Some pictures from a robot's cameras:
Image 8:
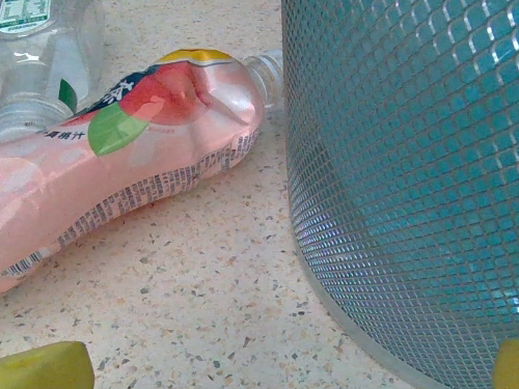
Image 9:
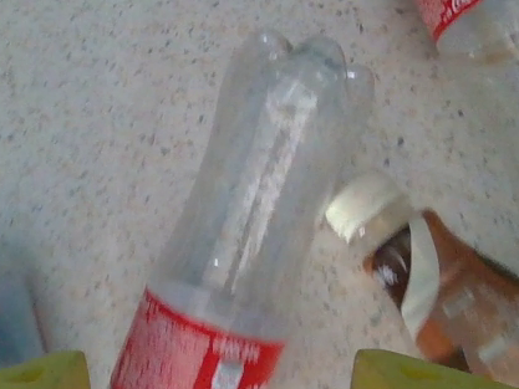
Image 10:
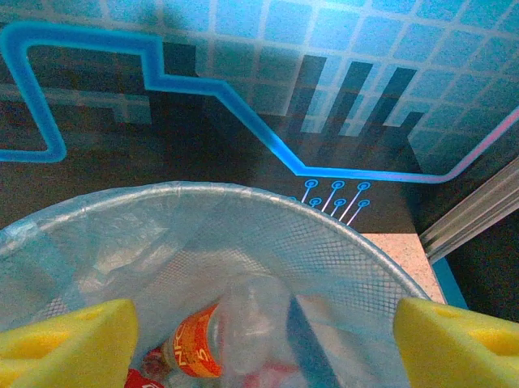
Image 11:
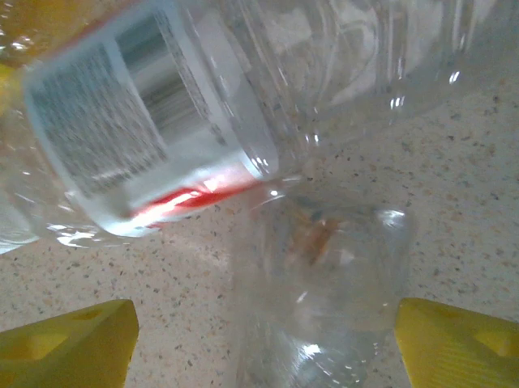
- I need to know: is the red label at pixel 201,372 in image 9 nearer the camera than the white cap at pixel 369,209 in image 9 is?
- yes
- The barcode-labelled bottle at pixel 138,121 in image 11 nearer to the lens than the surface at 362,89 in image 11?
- yes
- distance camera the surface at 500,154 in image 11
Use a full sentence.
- Looking through the camera, the surface at 500,154 in image 11 is about 12.5 centimeters away.
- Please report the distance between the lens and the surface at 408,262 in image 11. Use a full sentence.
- The camera's distance to the surface at 408,262 in image 11 comes out to 14.3 centimeters.
